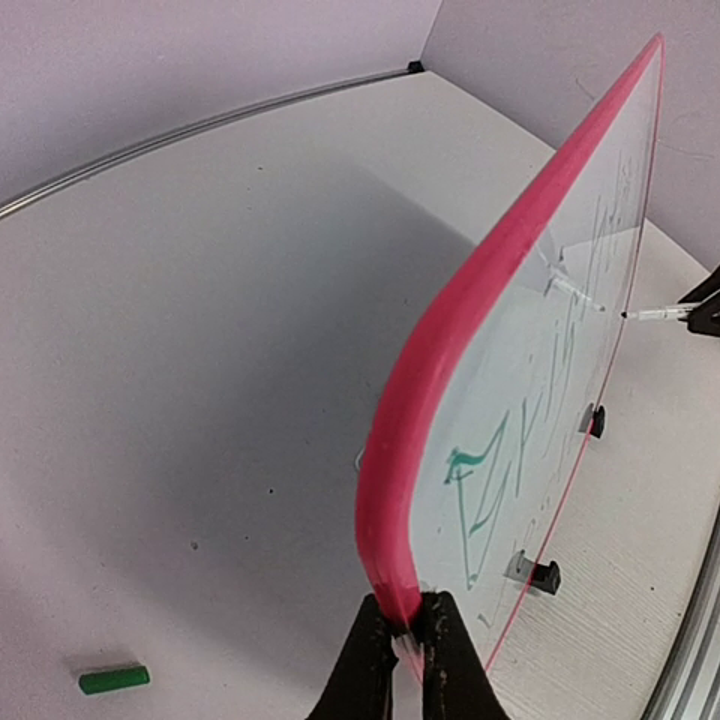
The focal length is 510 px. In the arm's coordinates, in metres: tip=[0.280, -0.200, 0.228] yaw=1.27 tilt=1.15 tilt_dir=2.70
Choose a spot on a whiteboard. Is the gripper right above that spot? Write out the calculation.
Whiteboard: at (453, 438)
Spot straight below the gripper: (415, 609)
Offset right in the picture ≈ -0.008 m, ignoring height (the point only appears right of the landing spot because of the viewpoint)
Offset up in the picture ≈ 0.016 m
Picture right, in the arm's axes = (cos(yaw), sin(yaw)) = (cos(1.27), sin(1.27)) = (0.296, 0.955)
Picture up, in the arm's axes = (-sin(yaw), cos(yaw)) = (-0.955, 0.296)
Move = offset right × picture right + offset up × picture up = -0.008 × (0.296, 0.955) + 0.016 × (-0.955, 0.296) = (-0.018, -0.003) m
Target = tip + move = (0.280, -0.200) + (-0.018, -0.003) = (0.262, -0.203) m
Distance to move = √((-0.018)² + (-0.003)²) = 0.018 m
Lined up (within 0.02 m)? 0.018 < 0.02, so yes
